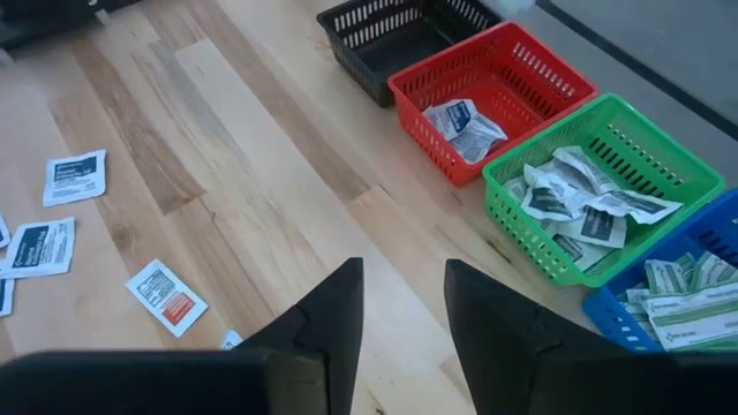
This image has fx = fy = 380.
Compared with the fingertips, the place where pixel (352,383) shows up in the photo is lower.
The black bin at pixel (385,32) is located 38 cm from the end effector's fingertips.
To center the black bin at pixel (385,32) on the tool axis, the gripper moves 1 cm to the right and 9 cm up.
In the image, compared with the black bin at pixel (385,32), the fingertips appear lower.
